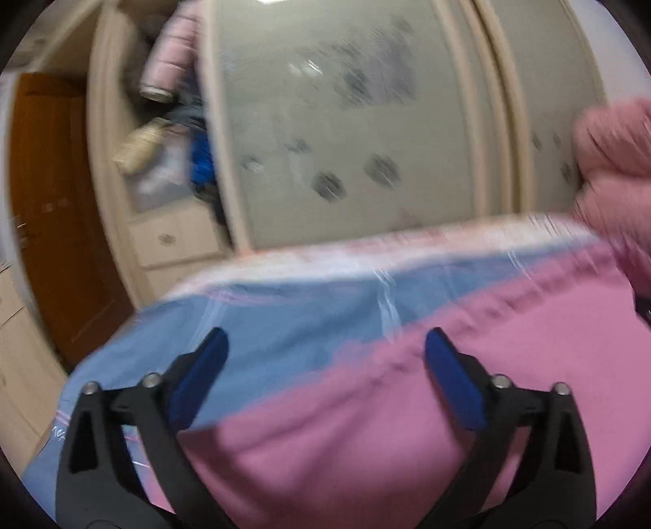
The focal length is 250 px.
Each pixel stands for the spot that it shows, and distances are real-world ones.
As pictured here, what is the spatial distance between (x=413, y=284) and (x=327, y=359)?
0.685ft

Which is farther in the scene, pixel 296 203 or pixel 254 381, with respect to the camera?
pixel 296 203

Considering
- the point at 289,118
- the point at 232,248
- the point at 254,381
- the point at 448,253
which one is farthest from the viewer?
the point at 232,248

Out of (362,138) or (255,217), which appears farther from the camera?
(255,217)

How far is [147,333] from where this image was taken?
0.344 m

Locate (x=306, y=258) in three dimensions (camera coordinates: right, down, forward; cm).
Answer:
(-4.9, -0.3, 65.9)

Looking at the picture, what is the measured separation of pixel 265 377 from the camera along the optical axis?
0.258 metres

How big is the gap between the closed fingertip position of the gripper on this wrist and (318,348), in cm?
18.6

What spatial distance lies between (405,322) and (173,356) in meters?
0.335

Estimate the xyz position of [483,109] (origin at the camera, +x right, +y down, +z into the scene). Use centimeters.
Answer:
(52.3, -49.8, 59.6)

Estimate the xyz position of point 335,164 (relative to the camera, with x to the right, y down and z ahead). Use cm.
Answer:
(2.9, -26.8, 66.9)

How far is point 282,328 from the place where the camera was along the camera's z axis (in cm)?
34.7

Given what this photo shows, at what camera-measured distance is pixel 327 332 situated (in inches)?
12.95

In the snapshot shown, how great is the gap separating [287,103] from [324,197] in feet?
0.992

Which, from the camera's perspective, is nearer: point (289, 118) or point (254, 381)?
point (254, 381)

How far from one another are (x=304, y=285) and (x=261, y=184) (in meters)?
0.370

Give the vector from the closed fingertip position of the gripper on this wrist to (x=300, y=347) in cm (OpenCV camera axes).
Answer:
(-3.2, 7.7, 17.4)

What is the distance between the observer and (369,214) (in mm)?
717

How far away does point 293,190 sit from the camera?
700 millimetres

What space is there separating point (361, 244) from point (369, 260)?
129 mm

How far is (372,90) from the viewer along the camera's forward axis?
0.587 meters

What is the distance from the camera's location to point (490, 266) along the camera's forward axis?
0.427 metres

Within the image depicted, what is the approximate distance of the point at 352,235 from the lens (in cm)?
74.2

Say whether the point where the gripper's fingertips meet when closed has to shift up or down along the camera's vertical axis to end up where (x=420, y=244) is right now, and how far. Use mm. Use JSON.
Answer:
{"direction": "up", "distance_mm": 75}

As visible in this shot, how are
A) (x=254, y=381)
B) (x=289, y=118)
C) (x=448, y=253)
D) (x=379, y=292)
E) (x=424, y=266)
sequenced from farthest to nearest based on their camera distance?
(x=289, y=118) > (x=448, y=253) > (x=424, y=266) > (x=379, y=292) > (x=254, y=381)

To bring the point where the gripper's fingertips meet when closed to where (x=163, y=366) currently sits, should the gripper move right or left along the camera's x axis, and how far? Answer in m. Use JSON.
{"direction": "left", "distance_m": 0.228}

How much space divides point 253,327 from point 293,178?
0.470 metres
